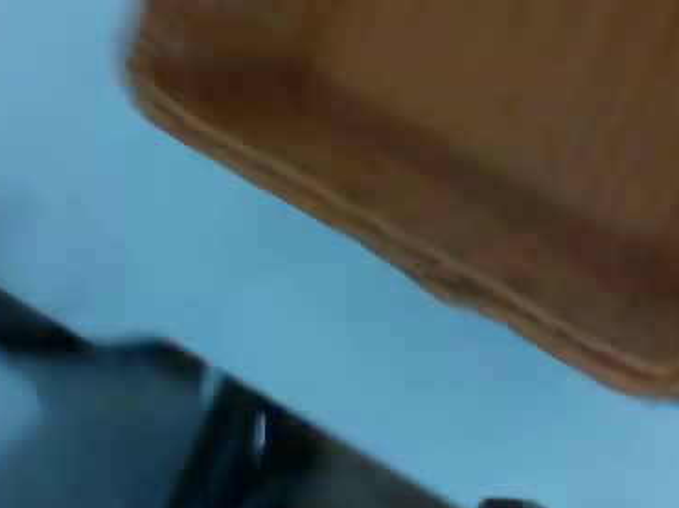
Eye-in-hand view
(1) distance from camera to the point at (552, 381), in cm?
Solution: About 57.4 cm.
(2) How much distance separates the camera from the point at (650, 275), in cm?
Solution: About 55.0 cm.
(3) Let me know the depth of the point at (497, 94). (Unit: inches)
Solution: About 23.1 in.
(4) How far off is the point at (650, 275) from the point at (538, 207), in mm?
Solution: About 66 mm.
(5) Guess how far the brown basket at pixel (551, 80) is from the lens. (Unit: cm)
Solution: About 57.7 cm.
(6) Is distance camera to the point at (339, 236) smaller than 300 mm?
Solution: Nope.
